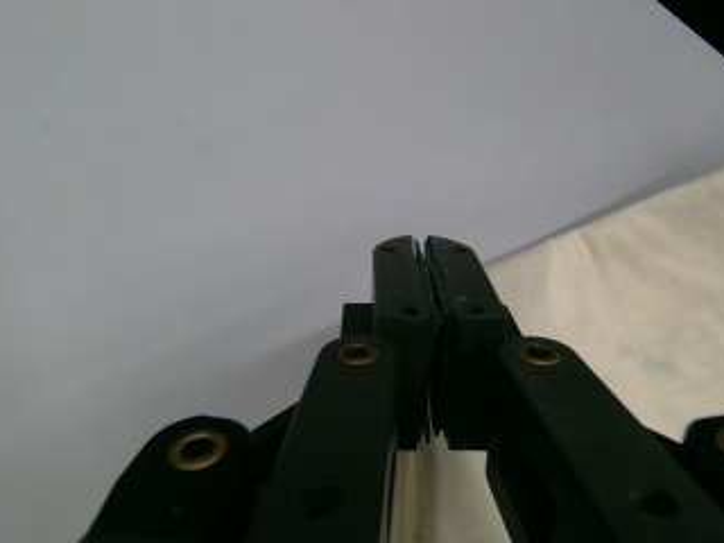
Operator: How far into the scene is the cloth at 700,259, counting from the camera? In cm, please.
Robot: 21.9 centimetres from the camera.
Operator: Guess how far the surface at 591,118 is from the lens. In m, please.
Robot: About 0.301 metres.
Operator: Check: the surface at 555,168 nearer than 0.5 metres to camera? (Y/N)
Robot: Y
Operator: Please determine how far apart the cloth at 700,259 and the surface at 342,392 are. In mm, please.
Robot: ~221 millimetres
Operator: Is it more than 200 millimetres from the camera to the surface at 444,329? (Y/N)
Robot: N
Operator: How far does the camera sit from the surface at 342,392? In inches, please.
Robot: 2.6 inches from the camera.
